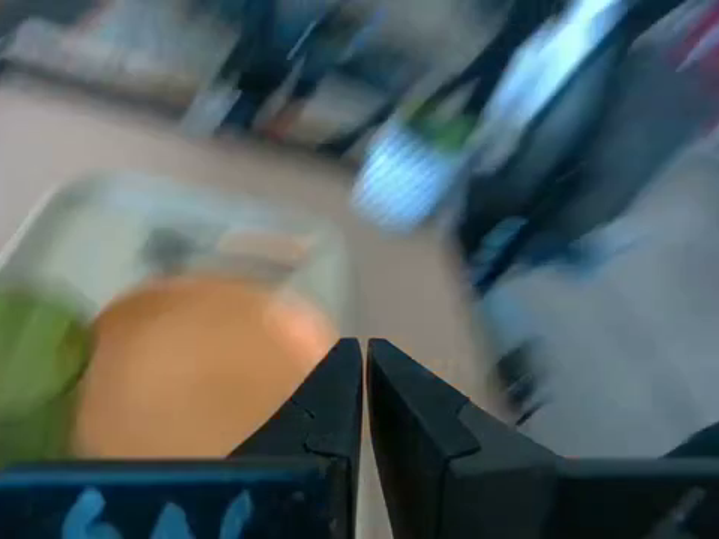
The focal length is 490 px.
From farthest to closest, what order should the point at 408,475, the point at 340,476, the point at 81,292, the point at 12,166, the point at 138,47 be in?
the point at 138,47 → the point at 12,166 → the point at 81,292 → the point at 408,475 → the point at 340,476

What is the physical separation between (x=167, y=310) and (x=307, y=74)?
0.544 meters

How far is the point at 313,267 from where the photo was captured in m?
0.545

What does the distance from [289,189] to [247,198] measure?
63mm

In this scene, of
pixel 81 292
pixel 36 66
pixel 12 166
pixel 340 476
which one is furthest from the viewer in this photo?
pixel 36 66

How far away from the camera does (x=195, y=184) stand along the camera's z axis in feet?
1.860

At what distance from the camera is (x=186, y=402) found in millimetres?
377

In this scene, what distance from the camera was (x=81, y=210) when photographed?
0.480 m

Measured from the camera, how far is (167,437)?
34.8 centimetres

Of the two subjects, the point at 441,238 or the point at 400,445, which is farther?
the point at 441,238

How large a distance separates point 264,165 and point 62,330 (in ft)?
1.315

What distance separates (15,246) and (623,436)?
1831mm

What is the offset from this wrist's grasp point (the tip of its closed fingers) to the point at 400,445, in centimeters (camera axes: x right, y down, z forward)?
(0.5, 0.7, -3.4)

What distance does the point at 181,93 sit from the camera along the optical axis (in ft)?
2.247

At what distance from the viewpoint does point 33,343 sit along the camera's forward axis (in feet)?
0.905

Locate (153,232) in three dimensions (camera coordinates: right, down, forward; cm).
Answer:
(-21.7, -3.9, 49.5)

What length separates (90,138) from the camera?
0.558 metres

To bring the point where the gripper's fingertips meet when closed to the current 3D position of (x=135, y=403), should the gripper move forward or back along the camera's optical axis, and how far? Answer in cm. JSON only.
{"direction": "forward", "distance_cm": 24.6}

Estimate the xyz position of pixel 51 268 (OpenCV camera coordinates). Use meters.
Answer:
(-0.284, -0.001, 0.424)

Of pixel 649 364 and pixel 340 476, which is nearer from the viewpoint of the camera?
pixel 340 476

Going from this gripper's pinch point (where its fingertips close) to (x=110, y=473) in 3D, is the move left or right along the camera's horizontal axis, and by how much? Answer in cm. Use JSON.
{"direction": "left", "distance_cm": 1.9}

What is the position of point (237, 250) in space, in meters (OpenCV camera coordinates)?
(-0.133, -0.020, 0.519)

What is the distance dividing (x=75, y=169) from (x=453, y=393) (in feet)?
1.852

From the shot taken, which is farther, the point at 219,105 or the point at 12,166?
the point at 219,105

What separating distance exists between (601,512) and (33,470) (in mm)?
42

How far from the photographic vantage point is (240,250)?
52.1 centimetres

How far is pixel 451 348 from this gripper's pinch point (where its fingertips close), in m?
0.441
